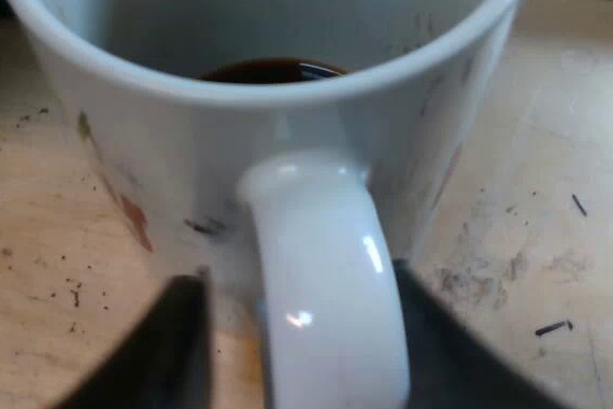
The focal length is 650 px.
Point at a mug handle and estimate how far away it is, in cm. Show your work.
Location: (328, 266)
Edge pixels: (264, 295), (394, 278)
Size in pixels = √((394 - 264)² + (295 - 278)²) = 131 px
Real size ≈ 1.7 cm
Depth = focal length · real size / size in pixels = 650 · 1.7 / 131 = 8.4 cm
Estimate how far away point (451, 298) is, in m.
0.169
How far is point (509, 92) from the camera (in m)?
0.204
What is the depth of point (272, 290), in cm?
8.6
